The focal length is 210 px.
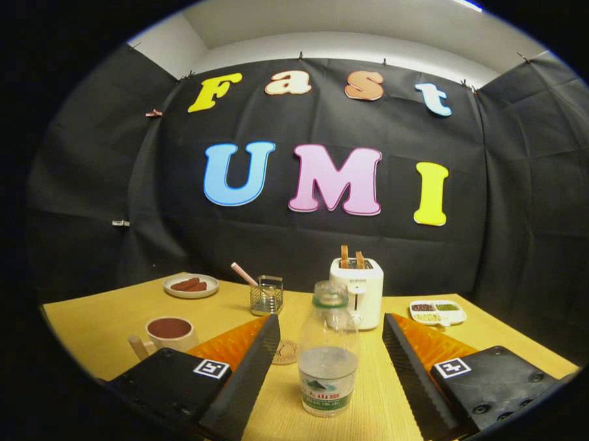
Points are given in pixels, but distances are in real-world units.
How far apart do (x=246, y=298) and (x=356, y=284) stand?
0.353 meters

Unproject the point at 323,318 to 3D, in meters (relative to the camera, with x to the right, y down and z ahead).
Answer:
(0.022, 0.096, 0.165)

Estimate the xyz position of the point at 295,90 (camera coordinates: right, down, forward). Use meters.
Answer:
(-0.029, -0.704, 0.838)

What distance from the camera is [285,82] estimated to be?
85.6 centimetres

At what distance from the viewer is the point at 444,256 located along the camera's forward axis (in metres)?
0.652

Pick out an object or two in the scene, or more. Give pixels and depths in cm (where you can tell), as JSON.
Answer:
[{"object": "beige cup", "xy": [169, 332], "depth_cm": 23.9}, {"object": "yellow wooden counter", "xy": [107, 320]}, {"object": "green-banded label", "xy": [327, 393]}]

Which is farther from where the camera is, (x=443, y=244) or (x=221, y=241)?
(x=221, y=241)

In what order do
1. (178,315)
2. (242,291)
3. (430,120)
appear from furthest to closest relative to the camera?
(430,120) > (242,291) > (178,315)

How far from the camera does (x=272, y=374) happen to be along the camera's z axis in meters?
0.234

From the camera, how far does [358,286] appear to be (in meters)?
0.373

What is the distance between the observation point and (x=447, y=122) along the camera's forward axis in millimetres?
701

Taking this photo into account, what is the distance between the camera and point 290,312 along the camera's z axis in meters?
0.477

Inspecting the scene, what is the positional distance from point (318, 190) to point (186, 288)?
1.949 feet

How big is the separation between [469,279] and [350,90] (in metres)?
1.097

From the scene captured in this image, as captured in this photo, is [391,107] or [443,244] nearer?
[443,244]

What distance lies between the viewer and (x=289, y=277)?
0.745 meters

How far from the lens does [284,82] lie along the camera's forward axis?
857 mm

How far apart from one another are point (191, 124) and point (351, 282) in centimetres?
109.9
